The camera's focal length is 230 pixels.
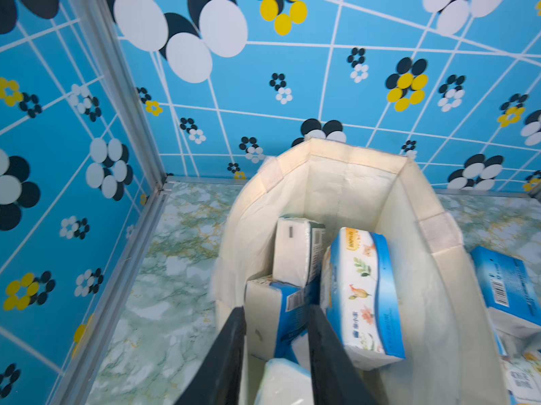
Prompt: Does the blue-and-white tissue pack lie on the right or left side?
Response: Right

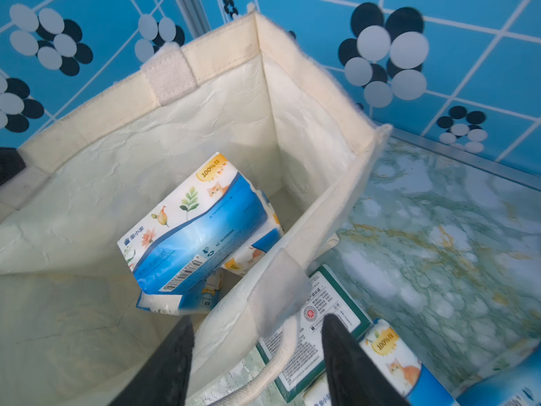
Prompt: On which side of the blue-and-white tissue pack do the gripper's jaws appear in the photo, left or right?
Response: Right

